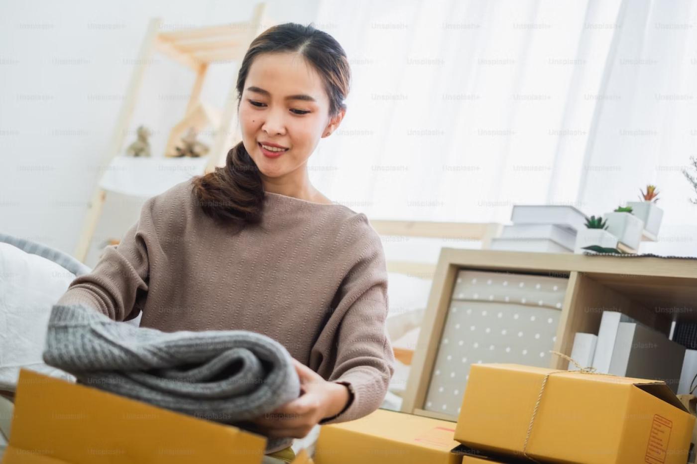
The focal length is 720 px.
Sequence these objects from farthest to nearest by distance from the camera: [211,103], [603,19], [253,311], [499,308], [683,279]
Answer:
[211,103] > [603,19] > [499,308] > [683,279] > [253,311]

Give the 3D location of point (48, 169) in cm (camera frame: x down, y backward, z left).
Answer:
(-23, -262, 109)

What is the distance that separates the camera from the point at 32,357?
1.02 meters

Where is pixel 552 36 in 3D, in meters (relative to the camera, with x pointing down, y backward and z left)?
(-0.59, -2.18, -0.62)

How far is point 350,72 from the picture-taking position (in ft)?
3.47

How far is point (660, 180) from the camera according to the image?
5.83ft

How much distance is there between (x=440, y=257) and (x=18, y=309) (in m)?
0.79

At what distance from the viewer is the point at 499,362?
133cm

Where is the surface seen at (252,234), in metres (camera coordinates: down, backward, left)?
(0.00, -0.96, 0.13)

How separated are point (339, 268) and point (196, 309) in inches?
7.4

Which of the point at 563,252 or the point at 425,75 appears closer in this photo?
the point at 563,252

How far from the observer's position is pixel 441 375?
1400mm

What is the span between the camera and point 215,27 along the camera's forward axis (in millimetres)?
2641

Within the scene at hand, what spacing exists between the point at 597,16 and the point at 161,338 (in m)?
1.84

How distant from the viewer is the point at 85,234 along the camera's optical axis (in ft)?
8.63

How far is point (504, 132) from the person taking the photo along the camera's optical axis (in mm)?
2193

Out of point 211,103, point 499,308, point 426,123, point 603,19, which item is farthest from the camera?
point 211,103

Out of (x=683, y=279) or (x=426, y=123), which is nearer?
(x=683, y=279)

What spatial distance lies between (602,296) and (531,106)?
950mm

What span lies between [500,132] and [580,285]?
1008 mm

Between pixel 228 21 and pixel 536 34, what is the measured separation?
135 centimetres

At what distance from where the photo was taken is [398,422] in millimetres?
1168

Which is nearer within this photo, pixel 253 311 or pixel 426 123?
pixel 253 311
